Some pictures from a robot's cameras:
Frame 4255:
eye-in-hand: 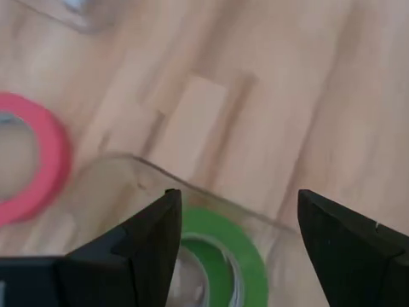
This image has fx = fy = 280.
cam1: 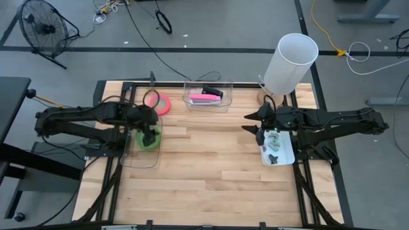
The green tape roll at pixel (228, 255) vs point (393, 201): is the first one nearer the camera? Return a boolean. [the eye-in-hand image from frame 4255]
True
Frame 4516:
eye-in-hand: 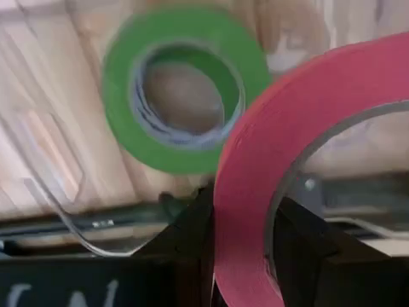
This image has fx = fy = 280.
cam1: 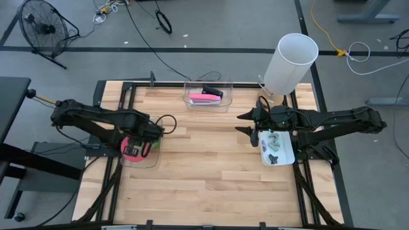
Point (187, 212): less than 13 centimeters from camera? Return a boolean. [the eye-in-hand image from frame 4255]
False
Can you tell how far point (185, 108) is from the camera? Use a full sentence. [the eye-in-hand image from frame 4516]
The camera sees point (185, 108) at a depth of 25.4 centimeters.
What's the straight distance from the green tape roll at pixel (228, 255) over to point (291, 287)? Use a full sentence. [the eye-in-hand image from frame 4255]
The vector from the green tape roll at pixel (228, 255) to point (291, 287) has a length of 9.3 centimeters.
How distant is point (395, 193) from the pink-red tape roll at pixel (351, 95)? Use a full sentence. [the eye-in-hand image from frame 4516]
The 3D distance between the pink-red tape roll at pixel (351, 95) and point (395, 193) comes to 24.4 centimeters.
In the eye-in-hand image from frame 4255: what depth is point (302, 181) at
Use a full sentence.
Point (302, 181) lies at roughly 27.3 centimeters from the camera.
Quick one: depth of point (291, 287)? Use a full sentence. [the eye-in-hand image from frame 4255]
The camera is separated from point (291, 287) by 25.5 centimeters.
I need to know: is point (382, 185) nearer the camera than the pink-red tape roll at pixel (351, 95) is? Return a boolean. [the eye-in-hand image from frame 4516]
False
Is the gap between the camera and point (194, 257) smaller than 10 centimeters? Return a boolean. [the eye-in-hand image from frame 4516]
True
